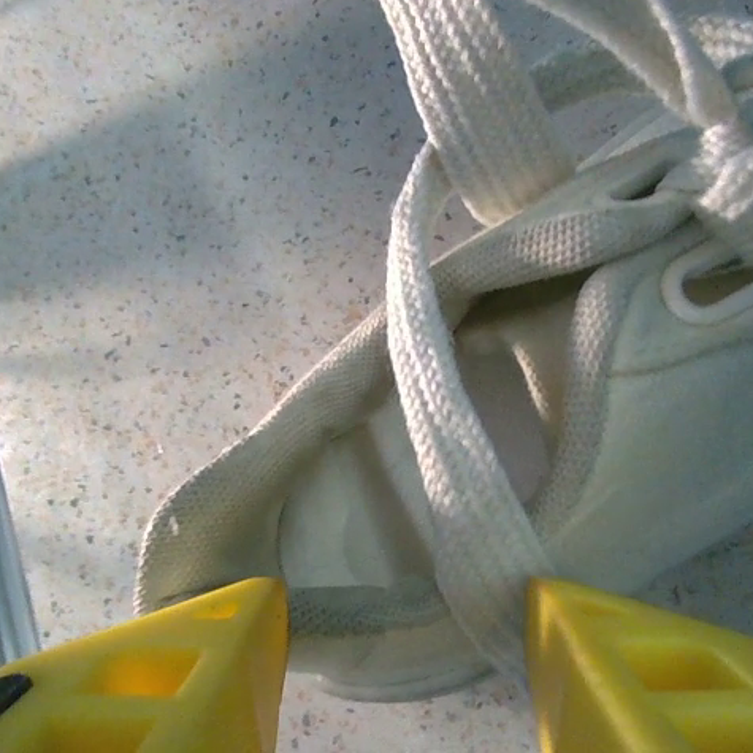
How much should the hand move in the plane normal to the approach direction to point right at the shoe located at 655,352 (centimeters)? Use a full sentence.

Aligning the claw with the shoe located at 655,352 in the gripper's own frame takes 3.9 cm to the right and 3.4 cm up.

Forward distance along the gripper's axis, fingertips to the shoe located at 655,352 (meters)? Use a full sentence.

Along the gripper's pointing direction, the shoe located at 655,352 lies ahead of the fingertips by 0.020 m.

